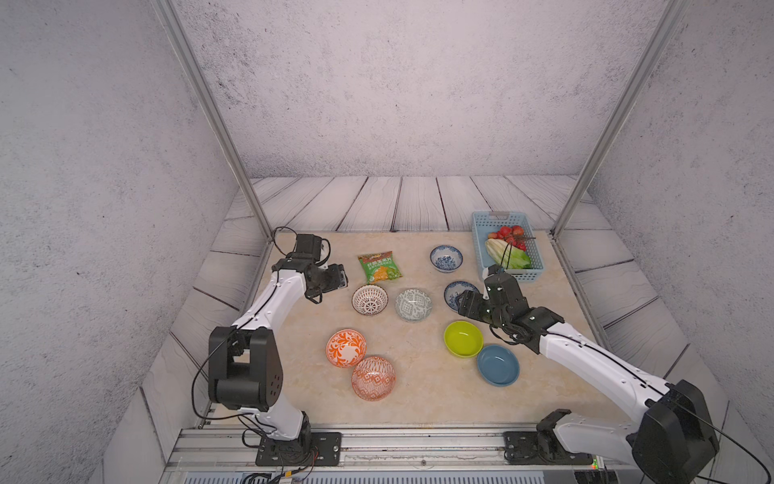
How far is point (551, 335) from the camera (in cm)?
55.0
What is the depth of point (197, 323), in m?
0.831
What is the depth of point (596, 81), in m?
0.849
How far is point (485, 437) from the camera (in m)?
0.775
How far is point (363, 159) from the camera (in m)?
1.036
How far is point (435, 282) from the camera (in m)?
1.074
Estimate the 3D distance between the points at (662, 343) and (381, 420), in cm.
75.9
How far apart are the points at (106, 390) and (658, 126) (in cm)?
137.0
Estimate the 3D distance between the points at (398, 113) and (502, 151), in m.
0.368
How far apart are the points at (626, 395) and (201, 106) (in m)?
1.159
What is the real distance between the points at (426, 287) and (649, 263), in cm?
63.4
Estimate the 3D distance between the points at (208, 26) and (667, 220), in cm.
124.2
